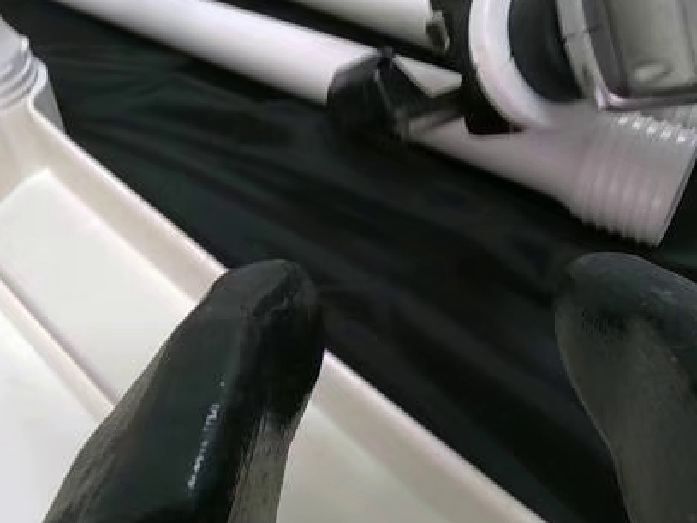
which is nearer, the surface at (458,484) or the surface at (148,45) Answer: The surface at (458,484).
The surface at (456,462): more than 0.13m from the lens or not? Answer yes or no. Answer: Yes.
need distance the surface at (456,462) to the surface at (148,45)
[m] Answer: 0.329m.
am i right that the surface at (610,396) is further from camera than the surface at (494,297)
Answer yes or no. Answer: No.
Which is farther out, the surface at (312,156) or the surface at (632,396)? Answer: The surface at (312,156).
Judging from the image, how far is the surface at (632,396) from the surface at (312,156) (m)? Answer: 0.272m.
